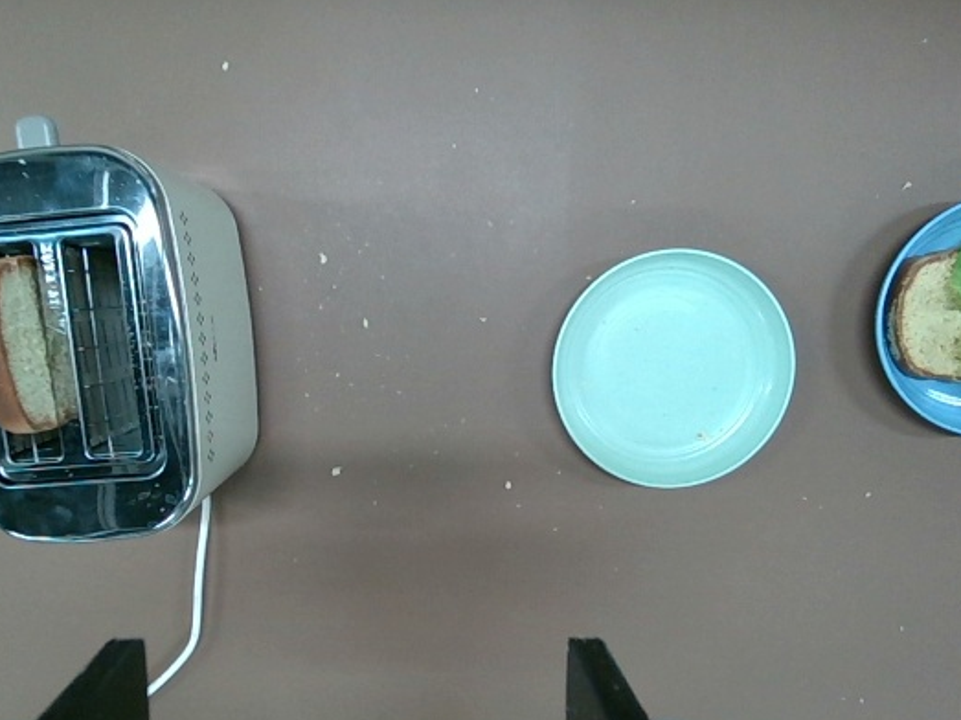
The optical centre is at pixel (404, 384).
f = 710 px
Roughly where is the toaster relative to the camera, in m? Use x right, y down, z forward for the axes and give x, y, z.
[-0.165, -0.085, 0.429]
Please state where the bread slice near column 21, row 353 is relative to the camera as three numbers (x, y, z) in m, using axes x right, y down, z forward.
[-0.221, -0.018, 0.407]
